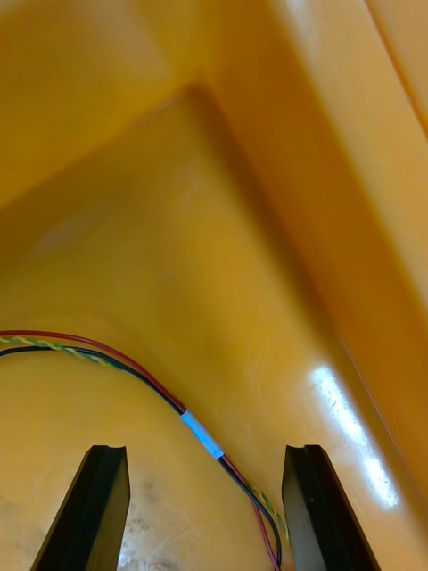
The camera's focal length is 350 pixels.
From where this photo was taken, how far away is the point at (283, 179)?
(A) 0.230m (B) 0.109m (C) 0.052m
B
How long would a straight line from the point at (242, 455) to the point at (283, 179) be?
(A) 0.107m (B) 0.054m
A
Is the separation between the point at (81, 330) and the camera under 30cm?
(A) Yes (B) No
A
